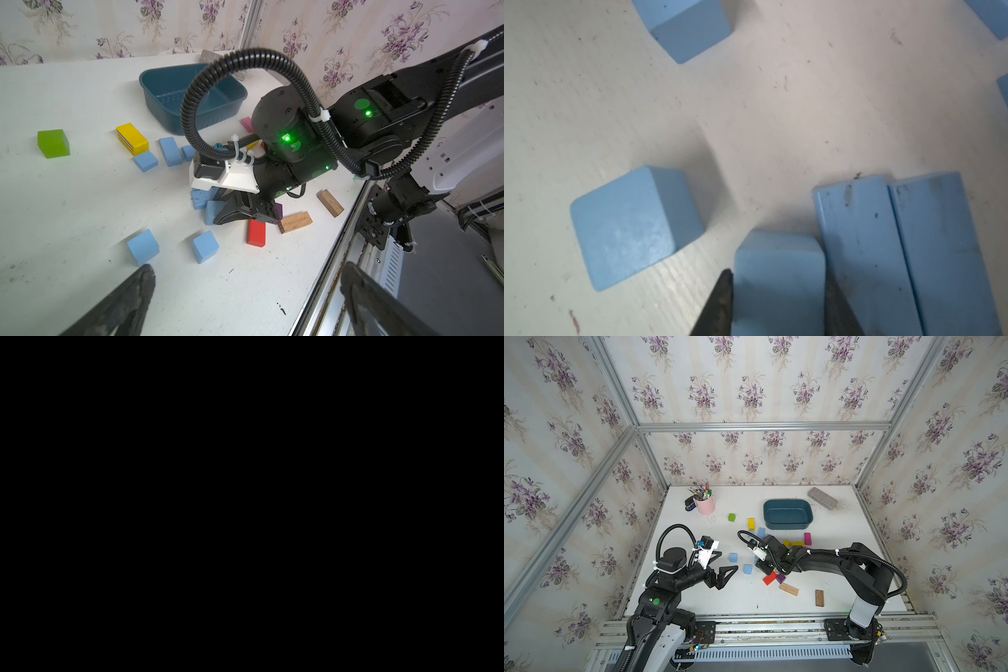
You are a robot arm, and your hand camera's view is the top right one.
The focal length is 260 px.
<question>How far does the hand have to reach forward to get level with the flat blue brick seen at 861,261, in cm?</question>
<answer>1.0 cm ahead.</answer>
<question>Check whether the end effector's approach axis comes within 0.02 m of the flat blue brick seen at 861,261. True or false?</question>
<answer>False</answer>
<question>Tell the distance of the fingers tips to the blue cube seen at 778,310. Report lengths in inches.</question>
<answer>It measures 0.5 in.</answer>
